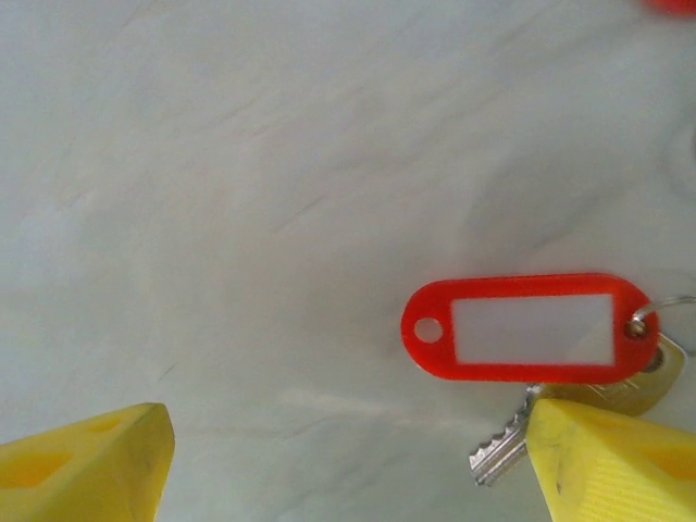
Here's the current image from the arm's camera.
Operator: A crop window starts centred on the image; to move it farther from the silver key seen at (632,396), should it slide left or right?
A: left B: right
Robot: A
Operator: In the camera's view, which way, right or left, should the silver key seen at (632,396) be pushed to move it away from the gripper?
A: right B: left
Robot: A
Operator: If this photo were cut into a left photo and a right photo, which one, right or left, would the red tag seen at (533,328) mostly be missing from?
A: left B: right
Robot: A
